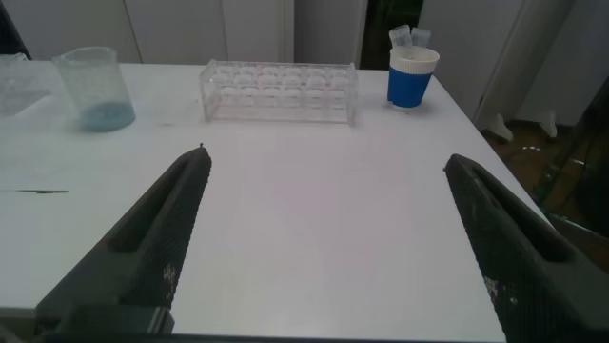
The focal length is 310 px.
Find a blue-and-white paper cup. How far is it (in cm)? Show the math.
Position in the image: (413, 62)
Endpoints: (411, 106), (415, 46)
Size in the image = sqrt((415 - 411)^2 + (106 - 46)^2) = 60 px
Actual size ≈ 9.8 cm
Depth = focal length * actual size / size in the image = 310 * 9.8 / 60 = 50.6 cm
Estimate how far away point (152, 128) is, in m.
0.474
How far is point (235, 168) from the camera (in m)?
0.401
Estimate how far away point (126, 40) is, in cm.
133.6
